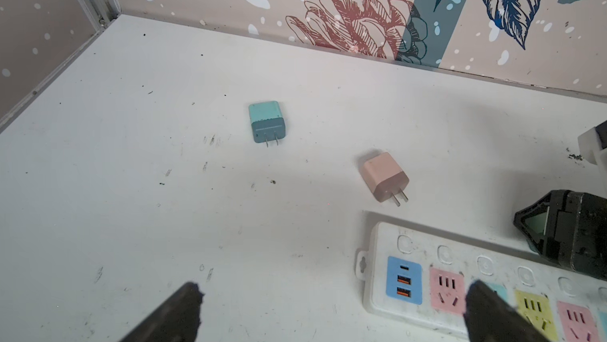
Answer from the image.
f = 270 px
Reading the image line by line, starting at the top like a page of text, which of the strip or the teal plug at pixel x=267, y=120 comes later?
A: the strip B: the teal plug
A: the strip
Would panning the wrist camera slightly right bring the strip nearer the image centre?
A: yes B: no
A: yes
If one person said the pink plug at pixel x=383, y=176 is left of the teal plug at pixel x=267, y=120 and another said the teal plug at pixel x=267, y=120 is left of the pink plug at pixel x=383, y=176, which claim would be right, the second claim or the first claim?
A: the second claim B: the first claim
A: the second claim
If we want the teal plug at pixel x=267, y=120 and the strip less likely to touch, which way should the teal plug at pixel x=267, y=120 be nudged sideways in the picture, right or left?
A: right B: left
B: left
